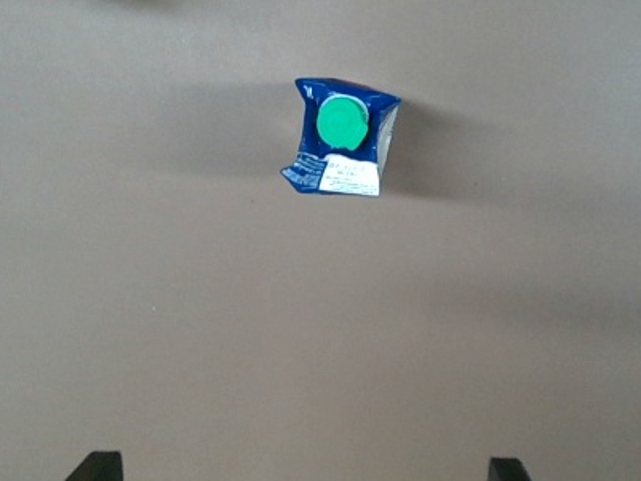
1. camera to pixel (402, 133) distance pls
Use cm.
58.6 centimetres.
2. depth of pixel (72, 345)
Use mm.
664 millimetres.
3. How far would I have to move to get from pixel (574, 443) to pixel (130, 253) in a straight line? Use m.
0.504 metres.
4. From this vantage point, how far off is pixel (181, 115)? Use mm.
602 millimetres.
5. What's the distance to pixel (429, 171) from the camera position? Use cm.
59.1 centimetres.
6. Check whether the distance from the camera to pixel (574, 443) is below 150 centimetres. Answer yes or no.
Yes.
